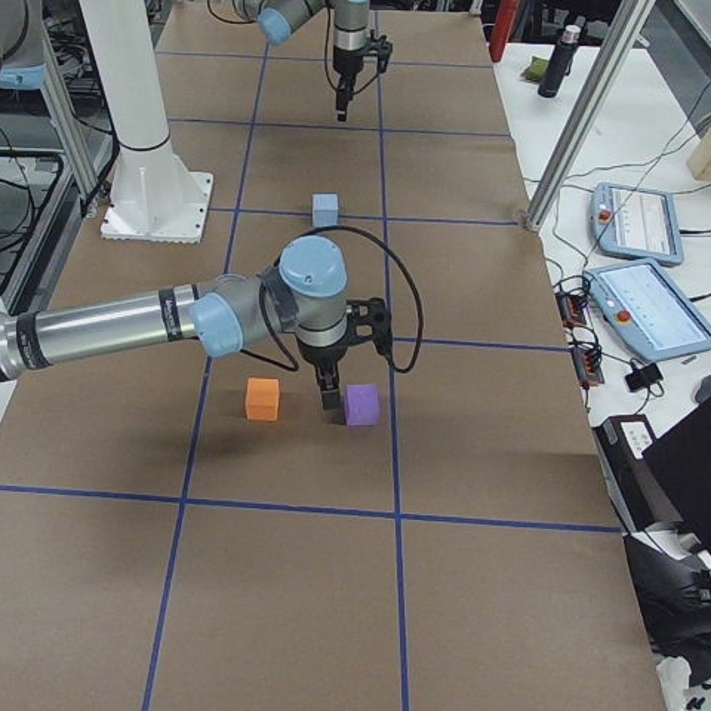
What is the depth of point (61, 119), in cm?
124.8
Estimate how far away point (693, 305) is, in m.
1.389
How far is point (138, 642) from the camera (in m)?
0.888
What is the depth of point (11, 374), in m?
0.728
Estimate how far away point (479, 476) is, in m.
1.049
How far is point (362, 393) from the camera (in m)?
1.079
